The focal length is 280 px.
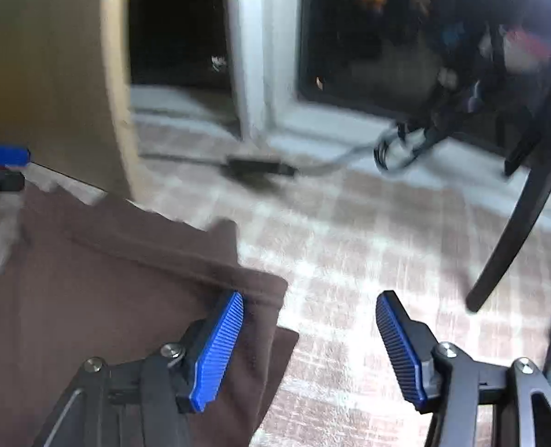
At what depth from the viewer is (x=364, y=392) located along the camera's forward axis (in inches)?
5.92

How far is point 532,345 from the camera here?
0.136 metres

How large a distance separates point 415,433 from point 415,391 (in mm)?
125

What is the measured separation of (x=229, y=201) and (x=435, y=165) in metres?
0.214

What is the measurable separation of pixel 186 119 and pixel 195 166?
8.4 centimetres

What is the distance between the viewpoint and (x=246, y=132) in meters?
0.287

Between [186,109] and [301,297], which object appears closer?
[301,297]

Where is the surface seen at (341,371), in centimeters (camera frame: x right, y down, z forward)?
(4.0, 9.5, 16.0)

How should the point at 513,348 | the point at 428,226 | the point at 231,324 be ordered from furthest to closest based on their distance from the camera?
the point at 428,226
the point at 513,348
the point at 231,324

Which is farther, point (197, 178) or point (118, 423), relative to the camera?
point (197, 178)

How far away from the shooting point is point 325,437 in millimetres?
136

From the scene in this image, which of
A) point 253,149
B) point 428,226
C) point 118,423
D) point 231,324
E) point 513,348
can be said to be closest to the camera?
point 118,423

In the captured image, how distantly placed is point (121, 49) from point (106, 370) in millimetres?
219

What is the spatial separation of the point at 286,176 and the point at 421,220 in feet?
0.419

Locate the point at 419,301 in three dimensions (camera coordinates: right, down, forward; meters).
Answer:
(0.102, 0.057, 0.178)

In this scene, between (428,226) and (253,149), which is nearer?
(428,226)

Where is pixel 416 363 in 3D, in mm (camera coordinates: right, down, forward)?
(39, 40, 66)

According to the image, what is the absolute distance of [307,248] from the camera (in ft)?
0.694

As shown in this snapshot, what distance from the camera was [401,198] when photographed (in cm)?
23.6

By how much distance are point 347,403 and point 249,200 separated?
17.6 cm

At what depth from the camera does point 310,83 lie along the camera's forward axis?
1.014ft

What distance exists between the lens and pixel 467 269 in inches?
7.35

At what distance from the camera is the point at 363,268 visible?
7.84 inches
